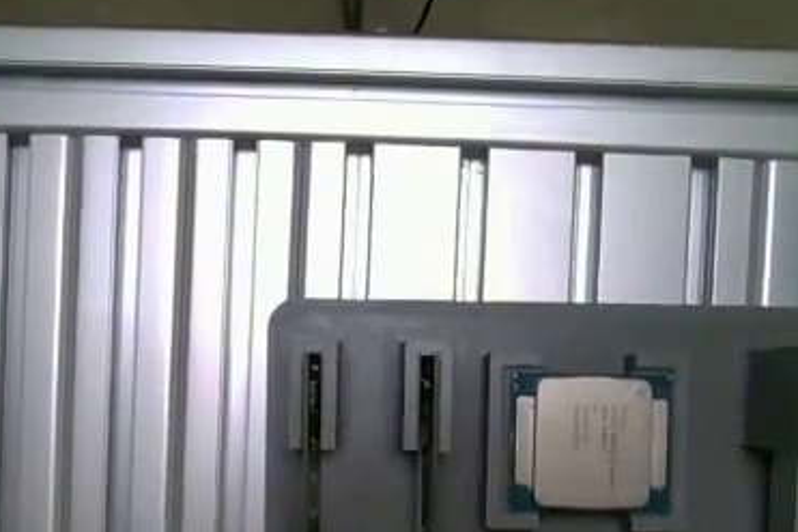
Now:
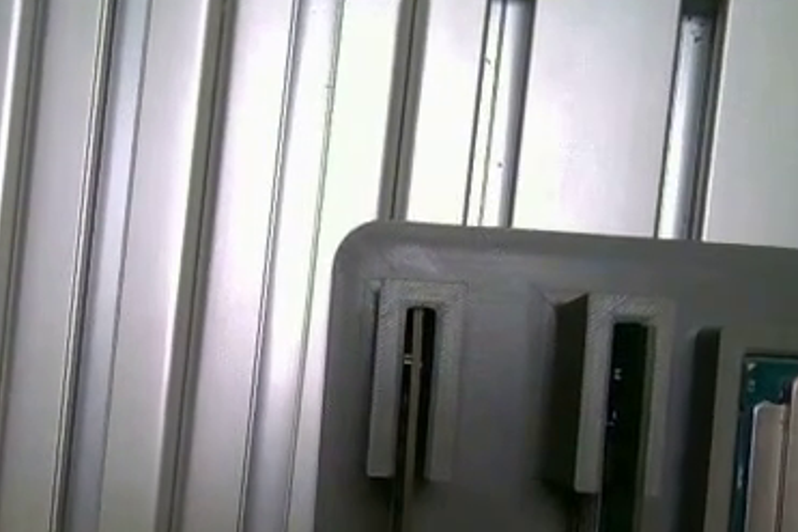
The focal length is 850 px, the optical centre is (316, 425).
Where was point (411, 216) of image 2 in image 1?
[309, 296]
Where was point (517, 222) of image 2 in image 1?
[371, 295]
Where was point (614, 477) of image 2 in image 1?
[426, 442]
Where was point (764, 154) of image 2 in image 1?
[517, 244]
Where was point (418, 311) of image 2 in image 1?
[309, 356]
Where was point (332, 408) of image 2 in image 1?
[268, 415]
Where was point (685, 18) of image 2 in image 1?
[465, 165]
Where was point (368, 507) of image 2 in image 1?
[292, 465]
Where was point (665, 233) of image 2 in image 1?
[462, 296]
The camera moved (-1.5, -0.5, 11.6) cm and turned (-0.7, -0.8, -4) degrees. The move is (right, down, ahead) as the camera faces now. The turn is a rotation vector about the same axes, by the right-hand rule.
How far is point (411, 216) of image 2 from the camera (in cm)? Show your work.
Match in image 1: (309, 296)
Lens distortion: small
With the camera's turn undone = (309, 296) rotated by (0.7, 0.8, 4) degrees = (330, 286)
Parallax in x = 330 - 411 = -81 px
Pixels from centre = 330 - 316 = 14 px
Depth = (focal length · move right - pixels from centre · move ahead) / parallax = (850 · (-1.5) - 14 · 11.6) / (-81) = (-1275 - 162.4) / (-81) = -1437.4 / (-81) = 17.7 cm
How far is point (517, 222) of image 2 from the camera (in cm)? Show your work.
Match in image 1: (371, 295)
Lens distortion: small
With the camera's turn undone = (371, 295) rotated by (0.7, 0.8, 4) degrees = (392, 289)
Parallax in x = 392 - 517 = -125 px
Pixels from centre = 392 - 316 = 76 px
Depth = (focal length · move right - pixels from centre · move ahead) / parallax = (850 · (-1.5) - 76 · 11.6) / (-125) = (-1275 - 881.6) / (-125) = -2156.6 / (-125) = 17.3 cm
